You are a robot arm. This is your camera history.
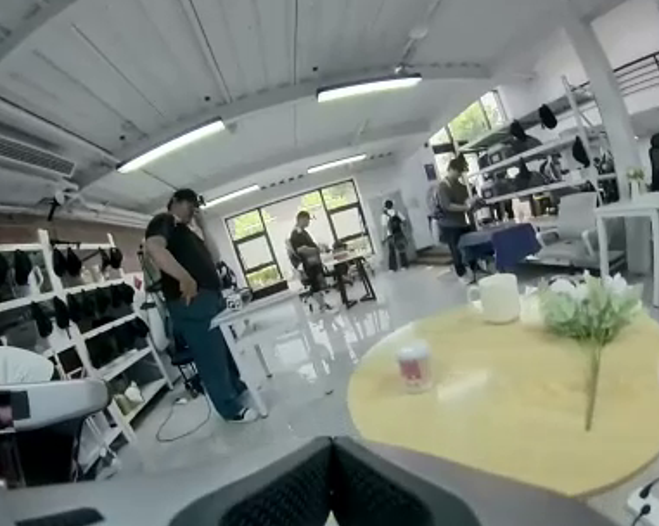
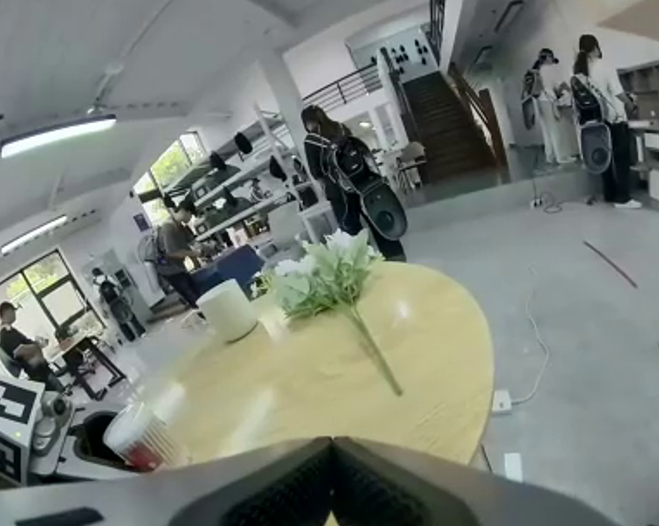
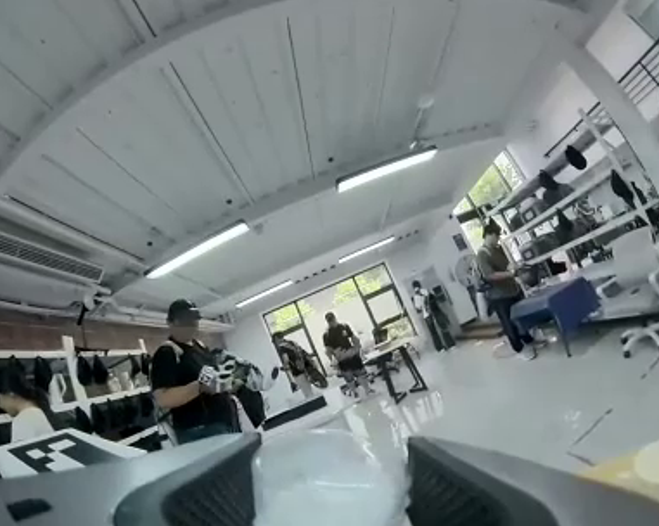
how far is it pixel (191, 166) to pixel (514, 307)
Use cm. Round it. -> 356 centimetres.
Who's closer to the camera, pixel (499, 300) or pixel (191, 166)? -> Pixel (191, 166).
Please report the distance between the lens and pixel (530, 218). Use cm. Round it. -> 274 centimetres.
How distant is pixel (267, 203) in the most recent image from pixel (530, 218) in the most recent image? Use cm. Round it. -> 312 centimetres.
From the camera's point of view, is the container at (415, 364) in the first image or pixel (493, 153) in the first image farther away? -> Pixel (493, 153) in the first image.
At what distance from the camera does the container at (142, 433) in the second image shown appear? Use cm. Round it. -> 17 centimetres.
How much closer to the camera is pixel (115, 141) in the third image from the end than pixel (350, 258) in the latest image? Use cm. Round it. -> 267 centimetres.
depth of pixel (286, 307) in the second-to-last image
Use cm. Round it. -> 39 centimetres.
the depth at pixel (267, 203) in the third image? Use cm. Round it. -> 295 centimetres.
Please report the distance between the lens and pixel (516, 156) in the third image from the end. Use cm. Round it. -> 261 centimetres.
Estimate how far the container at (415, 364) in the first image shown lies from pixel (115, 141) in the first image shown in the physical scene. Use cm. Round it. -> 354 centimetres.
